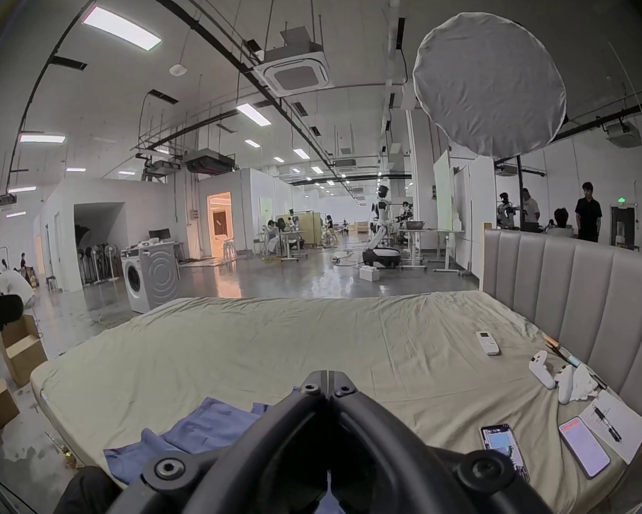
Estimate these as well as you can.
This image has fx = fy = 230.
<question>Say which is more distant from the camera: point (x=229, y=432) or the remote located at (x=487, y=343). Tell me briefly.</question>
<answer>The remote located at (x=487, y=343).</answer>
<question>Determine the distance from the shirt located at (x=201, y=424) to the remote located at (x=487, y=343). Tell me briefly.</question>
<answer>32 inches</answer>
<question>How far off is point (x=196, y=415) from point (x=517, y=395)? Tell me briefly.</question>
<answer>Around 30 inches, point to point.</answer>
<question>How much greater is the camera distance to point (x=496, y=266) than to point (x=196, y=415)? Tell me briefly.</question>
<answer>Roughly 20 inches farther from the camera.</answer>
<question>How far from the camera would you say the shirt located at (x=201, y=424) is? Tell me briefly.</question>
<answer>About 14 inches.</answer>
<question>Compute the norm of the vector from point (x=275, y=267) to point (x=229, y=432). Answer in a sentence.</question>
<answer>I get 192 inches.</answer>
<question>i need the depth for point (x=283, y=257)
Tell me briefly.</question>
<answer>Roughly 248 inches.</answer>
